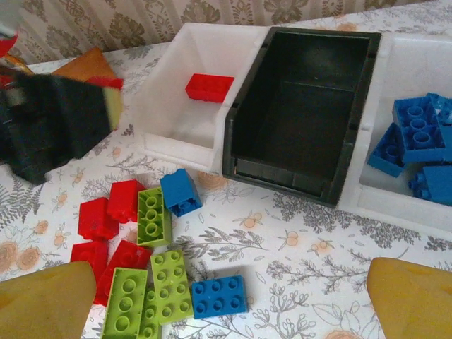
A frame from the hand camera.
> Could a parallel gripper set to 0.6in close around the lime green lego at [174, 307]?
Nope.
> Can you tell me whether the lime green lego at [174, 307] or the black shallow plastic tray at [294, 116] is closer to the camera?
Looks like the lime green lego.
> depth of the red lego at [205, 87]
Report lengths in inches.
Estimated at 15in.
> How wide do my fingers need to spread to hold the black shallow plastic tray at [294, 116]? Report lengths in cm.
I'd estimate 12cm.
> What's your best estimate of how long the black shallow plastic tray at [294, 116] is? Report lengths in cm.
It measures roughly 18cm.
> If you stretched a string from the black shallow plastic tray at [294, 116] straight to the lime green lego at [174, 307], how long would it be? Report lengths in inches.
That's roughly 10in.
